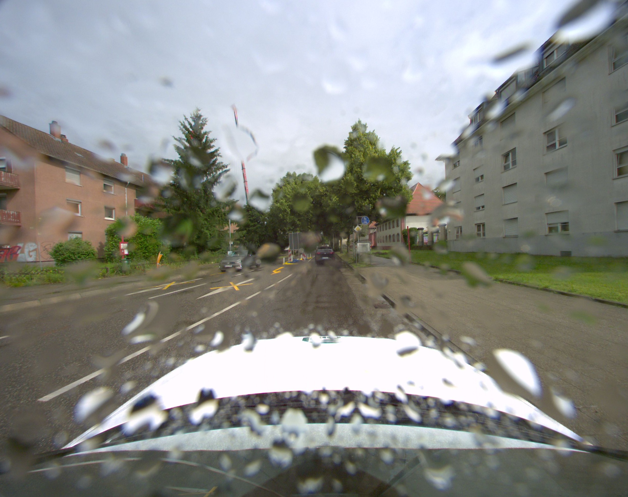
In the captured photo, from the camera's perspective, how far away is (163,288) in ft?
30.1

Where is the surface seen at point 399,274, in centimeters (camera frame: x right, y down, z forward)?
(394, 130, 1139)

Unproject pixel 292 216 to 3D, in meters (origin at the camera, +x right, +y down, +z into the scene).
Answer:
(-4.28, -5.13, 39.29)

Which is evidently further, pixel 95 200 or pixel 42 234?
pixel 95 200

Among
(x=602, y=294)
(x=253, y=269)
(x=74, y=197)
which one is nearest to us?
(x=602, y=294)

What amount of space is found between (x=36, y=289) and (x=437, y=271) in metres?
17.6

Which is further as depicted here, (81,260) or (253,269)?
(81,260)

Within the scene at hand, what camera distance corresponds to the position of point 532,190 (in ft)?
55.7

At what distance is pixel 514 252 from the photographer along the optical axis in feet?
61.5

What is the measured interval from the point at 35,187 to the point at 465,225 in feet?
126

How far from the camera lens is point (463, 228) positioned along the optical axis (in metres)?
25.6

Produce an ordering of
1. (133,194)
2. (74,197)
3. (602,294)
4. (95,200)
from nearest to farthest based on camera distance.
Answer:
1. (602,294)
2. (74,197)
3. (95,200)
4. (133,194)

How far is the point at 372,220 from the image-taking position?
19.4 meters

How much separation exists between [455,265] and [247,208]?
45.4 metres

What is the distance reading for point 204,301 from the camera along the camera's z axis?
22.2ft

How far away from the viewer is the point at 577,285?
6133 mm

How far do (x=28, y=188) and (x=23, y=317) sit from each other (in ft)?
69.1

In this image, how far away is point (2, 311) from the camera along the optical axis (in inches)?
244

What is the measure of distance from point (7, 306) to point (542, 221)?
26.1 meters

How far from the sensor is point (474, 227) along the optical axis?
23712 millimetres

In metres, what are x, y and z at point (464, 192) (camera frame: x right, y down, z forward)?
(15.68, -5.74, 25.18)

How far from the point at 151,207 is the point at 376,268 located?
28159mm
